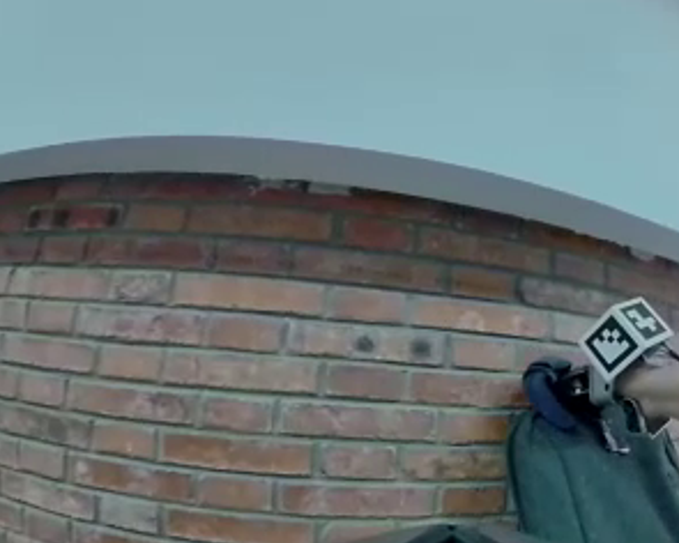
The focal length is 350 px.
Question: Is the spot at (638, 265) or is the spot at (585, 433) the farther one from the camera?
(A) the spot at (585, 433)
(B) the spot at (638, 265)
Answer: B

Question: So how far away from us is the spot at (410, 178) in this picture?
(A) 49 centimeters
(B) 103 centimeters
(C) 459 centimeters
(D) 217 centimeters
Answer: A

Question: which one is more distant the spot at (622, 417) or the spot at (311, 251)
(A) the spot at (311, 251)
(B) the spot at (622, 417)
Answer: A

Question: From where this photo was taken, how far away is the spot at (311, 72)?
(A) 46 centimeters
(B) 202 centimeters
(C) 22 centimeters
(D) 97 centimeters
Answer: A

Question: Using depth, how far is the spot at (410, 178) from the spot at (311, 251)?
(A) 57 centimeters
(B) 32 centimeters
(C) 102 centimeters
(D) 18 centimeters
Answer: D

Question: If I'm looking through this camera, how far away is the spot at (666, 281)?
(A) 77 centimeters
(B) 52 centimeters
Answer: B

